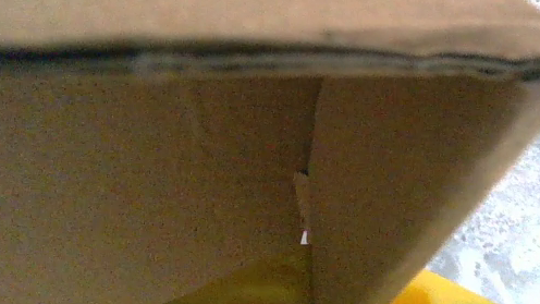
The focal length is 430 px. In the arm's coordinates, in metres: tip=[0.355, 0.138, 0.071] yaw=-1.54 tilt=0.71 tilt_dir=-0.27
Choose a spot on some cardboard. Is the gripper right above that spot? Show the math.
Cardboard: pixel (196, 39)
Going straight down, the gripper lands at: (284, 245)
Error right in the picture: about -0.026 m
Error up in the picture: about 0.027 m
Picture right, in the arm's axes = (cos(yaw), sin(yaw)) = (cos(-1.54), sin(-1.54)) = (0.031, -1.000)
Picture up, in the arm's axes = (-sin(yaw), cos(yaw)) = (1.000, 0.031)
Move = error right * picture right + error up * picture up = -0.026 * (0.031, -1.000) + 0.027 * (1.000, 0.031) = (0.026, 0.027) m
Goal = tip + move = (0.355, 0.138) + (0.026, 0.027) = (0.381, 0.165) m
Distance to move = sqrt(0.026^2 + 0.027^2) = 0.037 m
Lined up (within 0.02 m)? 0.037 >= 0.02, so no
